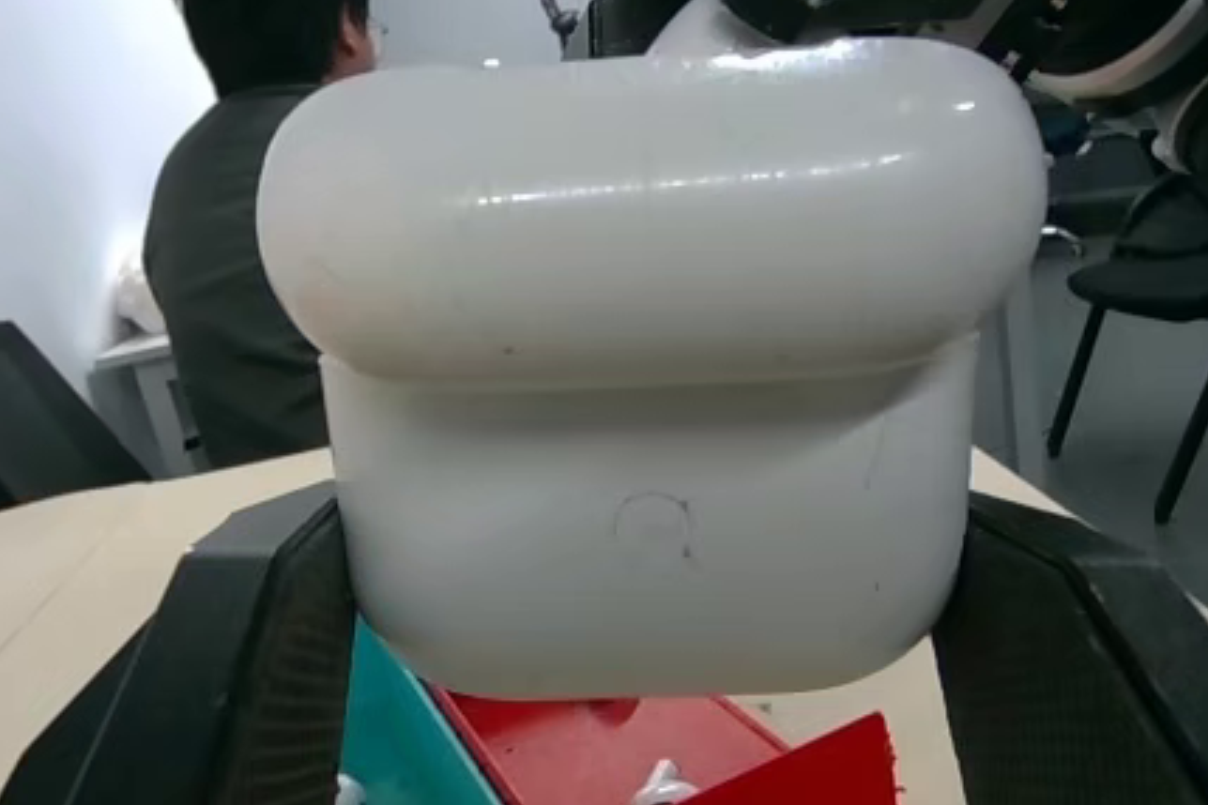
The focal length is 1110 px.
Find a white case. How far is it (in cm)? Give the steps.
Location: (657, 403)
Edge pixels: (328, 395), (974, 358)
Apparent size = √((974 - 328)² + (395 - 358)²) = 647 px
True size ≈ 5.1 cm
Distance = focal length × true size / apparent size = 1110 × 5.1 / 647 = 8.7 cm
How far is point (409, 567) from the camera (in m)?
0.088
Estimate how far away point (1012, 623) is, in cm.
8.2
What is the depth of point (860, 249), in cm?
7.2
